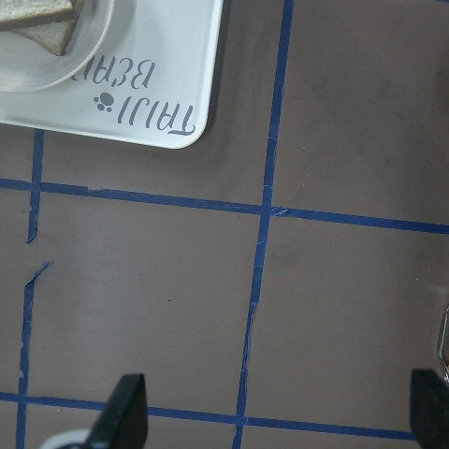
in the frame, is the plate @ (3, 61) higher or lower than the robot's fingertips higher
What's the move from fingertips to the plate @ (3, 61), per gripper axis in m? left: 0.260, up: 0.193 and forward: 0.307
